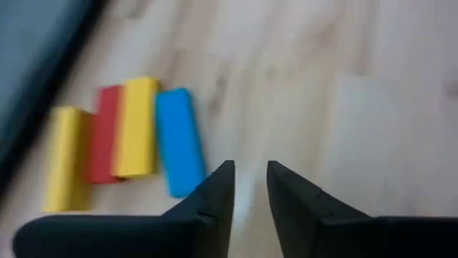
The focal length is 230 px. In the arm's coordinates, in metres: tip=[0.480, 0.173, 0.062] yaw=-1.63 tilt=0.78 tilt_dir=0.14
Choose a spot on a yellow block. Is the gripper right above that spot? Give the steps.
Yellow block: pixel (69, 187)
Spot straight below the gripper: (260, 187)
Error right in the picture ≈ -0.125 m
Error up in the picture ≈ 0.002 m
Picture right, in the arm's axes = (cos(yaw), sin(yaw)) = (cos(-1.63), sin(-1.63)) = (-0.059, -0.998)
Picture up, in the arm's axes = (-sin(yaw), cos(yaw)) = (0.998, -0.059)
Move = error right * picture right + error up * picture up = -0.125 * (-0.059, -0.998) + 0.002 * (0.998, -0.059) = (0.009, 0.125) m
Goal = tip + move = (0.480, 0.173) + (0.009, 0.125) = (0.489, 0.298) m
Length of the move = sqrt(0.009^2 + 0.125^2) = 0.125 m
Lined up (within 0.02 m)? 0.125 >= 0.02, so no
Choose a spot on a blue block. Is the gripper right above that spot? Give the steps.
Blue block: pixel (179, 138)
Spot straight below the gripper: (260, 187)
Error right in the picture ≈ -0.050 m
Error up in the picture ≈ 0.029 m
Picture right, in the arm's axes = (cos(yaw), sin(yaw)) = (cos(-1.63), sin(-1.63)) = (-0.059, -0.998)
Picture up, in the arm's axes = (-sin(yaw), cos(yaw)) = (0.998, -0.059)
Move = error right * picture right + error up * picture up = -0.050 * (-0.059, -0.998) + 0.029 * (0.998, -0.059) = (0.032, 0.048) m
Goal = tip + move = (0.480, 0.173) + (0.032, 0.048) = (0.512, 0.221) m
Length of the move = sqrt(0.032^2 + 0.048^2) = 0.058 m
Lined up (within 0.02 m)? 0.058 >= 0.02, so no
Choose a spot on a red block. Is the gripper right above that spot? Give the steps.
Red block: pixel (104, 132)
Spot straight below the gripper: (260, 187)
Error right in the picture ≈ -0.104 m
Error up in the picture ≈ 0.037 m
Picture right, in the arm's axes = (cos(yaw), sin(yaw)) = (cos(-1.63), sin(-1.63)) = (-0.059, -0.998)
Picture up, in the arm's axes = (-sin(yaw), cos(yaw)) = (0.998, -0.059)
Move = error right * picture right + error up * picture up = -0.104 * (-0.059, -0.998) + 0.037 * (0.998, -0.059) = (0.043, 0.102) m
Goal = tip + move = (0.480, 0.173) + (0.043, 0.102) = (0.523, 0.275) m
Length of the move = sqrt(0.043^2 + 0.102^2) = 0.111 m
Lined up (within 0.02 m)? 0.111 >= 0.02, so no
